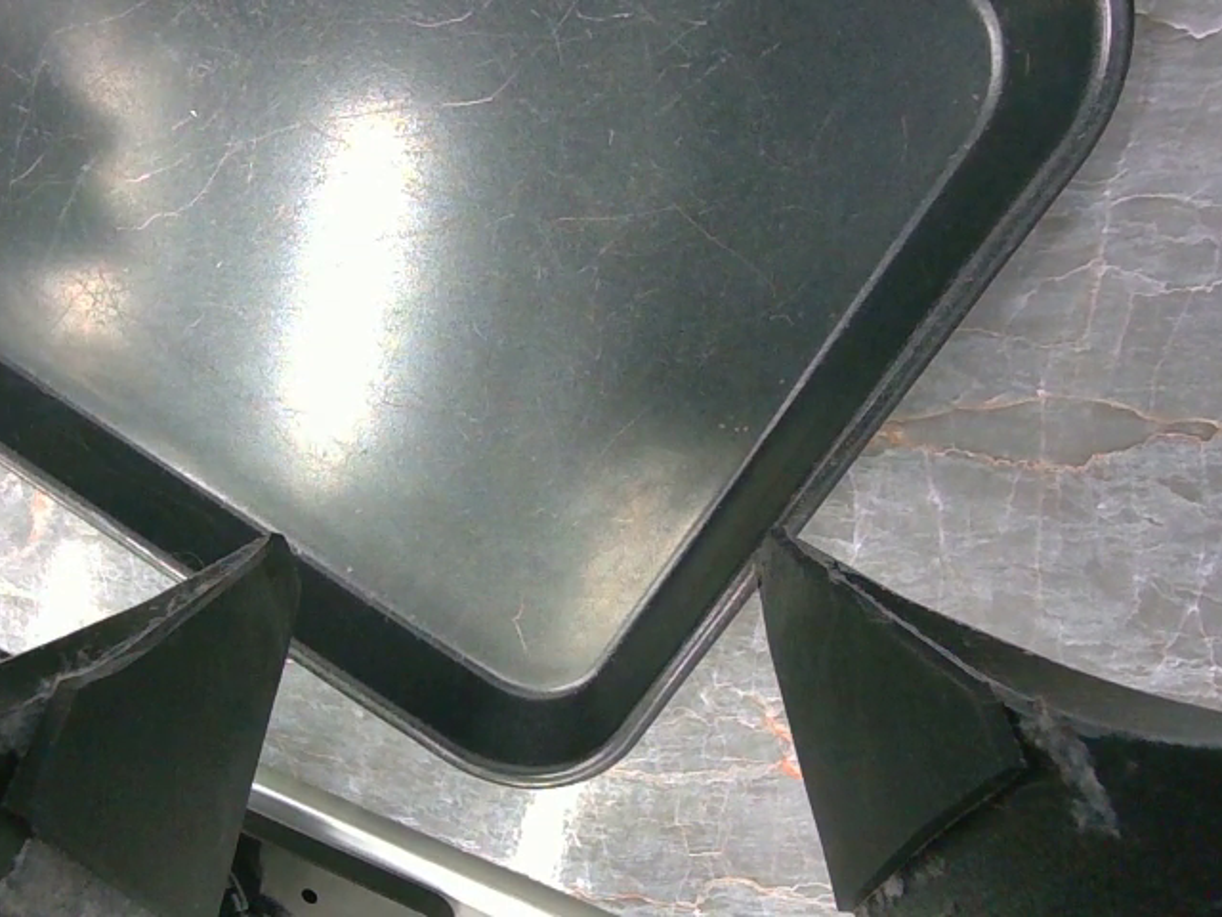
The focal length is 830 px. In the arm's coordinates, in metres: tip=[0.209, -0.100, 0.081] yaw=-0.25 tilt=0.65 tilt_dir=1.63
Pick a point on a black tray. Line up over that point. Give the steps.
Black tray: at (468, 287)
Spot straight below the gripper: (594, 448)
Gap right in the image ≈ -0.034 m
Gap up in the image ≈ 0.041 m
Image right, in the arm's axes = (cos(yaw), sin(yaw)) = (cos(-0.25), sin(-0.25)) = (0.969, -0.247)
Image up, in the arm's axes = (-sin(yaw), cos(yaw)) = (0.247, 0.969)
Move = gap right × image right + gap up × image up = -0.034 × (0.969, -0.247) + 0.041 × (0.247, 0.969) = (-0.023, 0.048) m
Goal = tip + move = (0.209, -0.100) + (-0.023, 0.048) = (0.186, -0.052) m
Length of the move = √((-0.023)² + 0.048²) = 0.053 m
Already lined up (within 0.02 m)? 0.053 ≥ 0.02, so no
